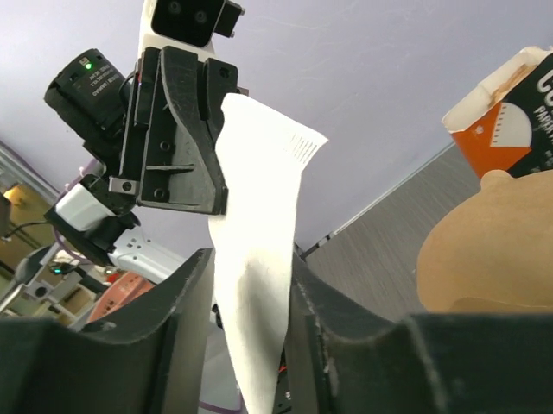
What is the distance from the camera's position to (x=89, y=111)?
29.3 centimetres

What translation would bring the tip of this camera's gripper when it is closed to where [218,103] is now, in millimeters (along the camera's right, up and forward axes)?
(-23, 83, 79)

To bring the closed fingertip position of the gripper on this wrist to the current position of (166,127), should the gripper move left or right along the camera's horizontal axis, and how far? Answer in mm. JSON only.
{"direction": "left", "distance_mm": 55}

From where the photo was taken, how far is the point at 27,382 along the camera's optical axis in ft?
0.112

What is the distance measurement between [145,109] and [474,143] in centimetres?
40.5

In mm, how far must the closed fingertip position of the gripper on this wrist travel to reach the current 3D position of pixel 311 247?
704

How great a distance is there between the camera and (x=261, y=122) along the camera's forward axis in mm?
137

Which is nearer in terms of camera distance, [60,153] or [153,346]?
[153,346]

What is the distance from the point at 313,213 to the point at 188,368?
29.51 inches

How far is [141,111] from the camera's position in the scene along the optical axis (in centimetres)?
22.7

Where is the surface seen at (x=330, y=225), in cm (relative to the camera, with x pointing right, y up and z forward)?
(12.2, -4.3, 86.3)

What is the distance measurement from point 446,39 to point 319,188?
1.200 feet

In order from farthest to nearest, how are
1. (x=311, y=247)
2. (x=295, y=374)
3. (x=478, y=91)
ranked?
(x=311, y=247), (x=478, y=91), (x=295, y=374)

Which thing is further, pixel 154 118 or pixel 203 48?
pixel 203 48

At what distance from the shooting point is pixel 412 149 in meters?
0.799

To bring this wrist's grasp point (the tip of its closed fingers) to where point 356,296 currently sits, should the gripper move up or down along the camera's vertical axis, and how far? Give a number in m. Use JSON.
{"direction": "down", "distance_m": 0.119}

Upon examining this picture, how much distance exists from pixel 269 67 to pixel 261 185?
2.050 feet

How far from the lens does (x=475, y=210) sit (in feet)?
0.738

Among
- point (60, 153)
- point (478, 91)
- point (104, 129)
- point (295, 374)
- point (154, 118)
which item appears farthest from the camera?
point (60, 153)

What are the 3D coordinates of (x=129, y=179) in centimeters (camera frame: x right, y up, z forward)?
(-9.5, 1.8, 23.5)

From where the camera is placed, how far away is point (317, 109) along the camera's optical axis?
748 mm

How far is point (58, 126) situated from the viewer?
65.1 centimetres

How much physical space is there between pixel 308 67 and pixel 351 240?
335 millimetres

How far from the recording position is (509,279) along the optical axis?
182mm

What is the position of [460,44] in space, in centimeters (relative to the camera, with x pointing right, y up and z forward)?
(34.0, 30.2, 71.7)

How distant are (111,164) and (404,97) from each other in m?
0.600

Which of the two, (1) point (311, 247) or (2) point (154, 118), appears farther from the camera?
(1) point (311, 247)
